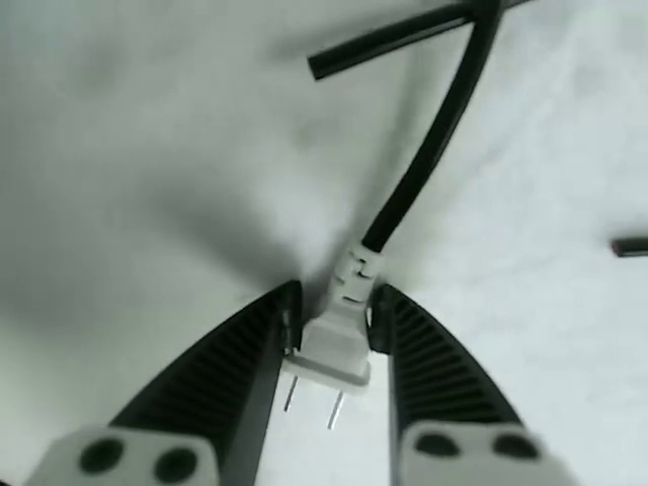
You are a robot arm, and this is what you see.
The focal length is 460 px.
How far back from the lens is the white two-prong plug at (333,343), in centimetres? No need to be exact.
13 centimetres
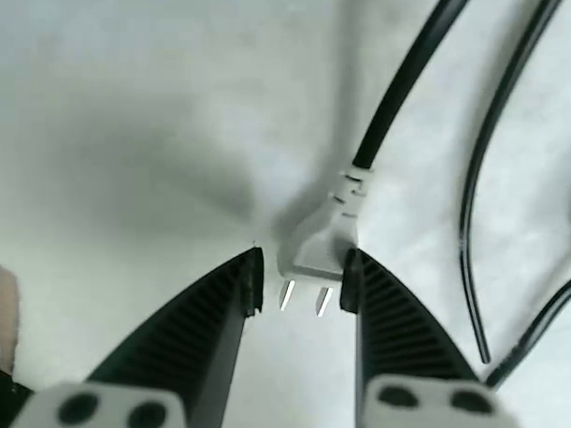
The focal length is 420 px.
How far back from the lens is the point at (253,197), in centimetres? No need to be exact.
13 centimetres
